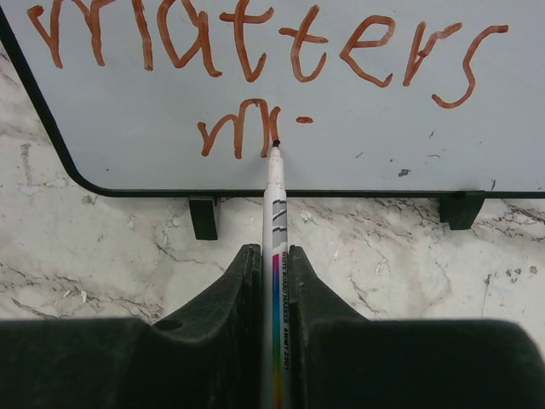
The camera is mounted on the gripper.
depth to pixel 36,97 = 0.17 m.
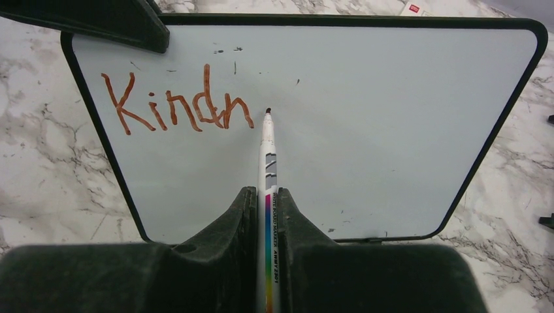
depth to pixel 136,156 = 0.21 m.
